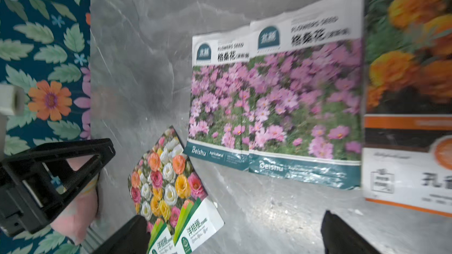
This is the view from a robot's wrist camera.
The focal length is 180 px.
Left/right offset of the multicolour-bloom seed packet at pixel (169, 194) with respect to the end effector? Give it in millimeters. Left by 109 millimeters
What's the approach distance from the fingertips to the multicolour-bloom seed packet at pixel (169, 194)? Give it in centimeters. 17.2 centimeters
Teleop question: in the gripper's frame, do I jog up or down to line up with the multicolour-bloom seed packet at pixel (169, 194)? Down
